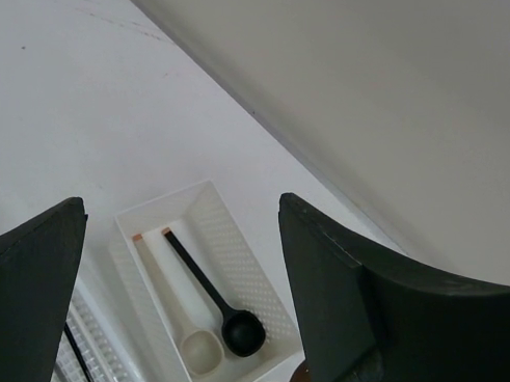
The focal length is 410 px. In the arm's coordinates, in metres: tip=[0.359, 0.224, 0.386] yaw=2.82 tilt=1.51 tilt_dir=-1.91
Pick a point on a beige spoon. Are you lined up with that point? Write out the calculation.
Beige spoon: pixel (202, 351)
Going straight down, the gripper lands at: (104, 365)
Offset right in the picture ≈ 0.104 m
Offset up in the picture ≈ 0.017 m
Picture right, in the arm's axes = (cos(yaw), sin(yaw)) = (cos(2.82), sin(2.82)) = (-0.949, 0.316)
Picture up, in the arm's axes = (-sin(yaw), cos(yaw)) = (-0.316, -0.949)
Move = offset right × picture right + offset up × picture up = 0.104 × (-0.949, 0.316) + 0.017 × (-0.316, -0.949) = (-0.104, 0.017) m
New position = tip + move = (0.359, 0.224) + (-0.104, 0.017) = (0.255, 0.241) m
Distance to move = √((-0.104)² + 0.017²) = 0.105 m
Lined up (within 0.02 m)? 0.105 ≥ 0.02, so no
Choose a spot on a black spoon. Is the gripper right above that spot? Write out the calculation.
Black spoon: pixel (243, 332)
Going straight down, the gripper lands at: (104, 365)
Offset right in the picture ≈ 0.146 m
Offset up in the picture ≈ 0.034 m
Picture right, in the arm's axes = (cos(yaw), sin(yaw)) = (cos(2.82), sin(2.82)) = (-0.949, 0.316)
Picture up, in the arm's axes = (-sin(yaw), cos(yaw)) = (-0.316, -0.949)
Move = offset right × picture right + offset up × picture up = 0.146 × (-0.949, 0.316) + 0.034 × (-0.316, -0.949) = (-0.149, 0.014) m
New position = tip + move = (0.359, 0.224) + (-0.149, 0.014) = (0.210, 0.238) m
Distance to move = √((-0.149)² + 0.014²) = 0.150 m
Lined up (within 0.02 m)? 0.150 ≥ 0.02, so no
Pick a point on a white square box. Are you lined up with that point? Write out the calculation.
White square box: pixel (195, 211)
Going straight down, the gripper lands at: (104, 365)
Offset right in the picture ≈ 0.088 m
Offset up in the picture ≈ 0.169 m
Picture right, in the arm's axes = (cos(yaw), sin(yaw)) = (cos(2.82), sin(2.82)) = (-0.949, 0.316)
Picture up, in the arm's axes = (-sin(yaw), cos(yaw)) = (-0.316, -0.949)
Move = offset right × picture right + offset up × picture up = 0.088 × (-0.949, 0.316) + 0.169 × (-0.316, -0.949) = (-0.137, -0.133) m
New position = tip + move = (0.359, 0.224) + (-0.137, -0.133) = (0.222, 0.091) m
Distance to move = √((-0.137)² + (-0.133)²) = 0.191 m
Lined up (within 0.02 m)? 0.191 ≥ 0.02, so no
